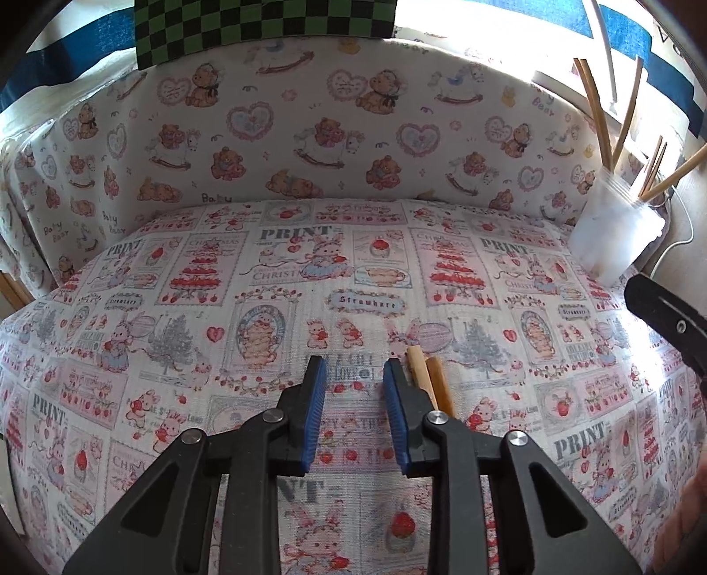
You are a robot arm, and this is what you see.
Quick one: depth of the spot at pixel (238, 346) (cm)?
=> 13.2 cm
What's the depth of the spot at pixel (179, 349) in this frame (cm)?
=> 12.7 cm
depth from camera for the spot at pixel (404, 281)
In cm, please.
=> 16.3 cm
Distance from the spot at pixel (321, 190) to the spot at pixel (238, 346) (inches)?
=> 5.9 in
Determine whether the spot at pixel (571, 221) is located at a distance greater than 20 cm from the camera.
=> Yes
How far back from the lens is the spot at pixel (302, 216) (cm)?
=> 20.6 cm
